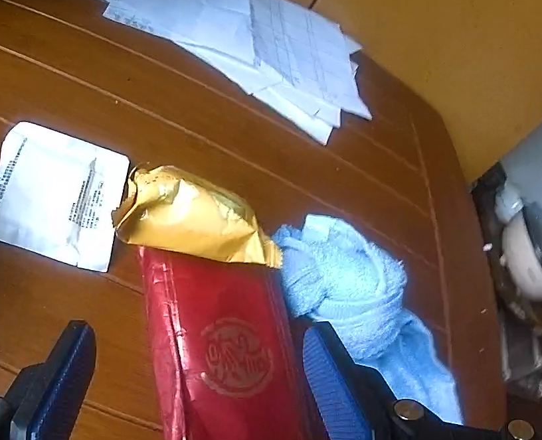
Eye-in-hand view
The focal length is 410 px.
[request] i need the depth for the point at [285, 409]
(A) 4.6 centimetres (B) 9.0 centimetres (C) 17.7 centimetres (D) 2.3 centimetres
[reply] C
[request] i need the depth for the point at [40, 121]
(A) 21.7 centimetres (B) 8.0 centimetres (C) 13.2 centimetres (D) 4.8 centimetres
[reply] A
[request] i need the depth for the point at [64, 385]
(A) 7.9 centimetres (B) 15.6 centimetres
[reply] A
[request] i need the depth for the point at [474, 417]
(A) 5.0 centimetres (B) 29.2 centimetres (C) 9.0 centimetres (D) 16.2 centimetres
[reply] B
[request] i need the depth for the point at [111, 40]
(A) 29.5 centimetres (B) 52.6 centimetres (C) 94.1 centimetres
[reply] A
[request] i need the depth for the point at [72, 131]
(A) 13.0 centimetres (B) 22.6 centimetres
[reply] B
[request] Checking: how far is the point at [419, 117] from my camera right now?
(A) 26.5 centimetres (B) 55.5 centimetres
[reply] B
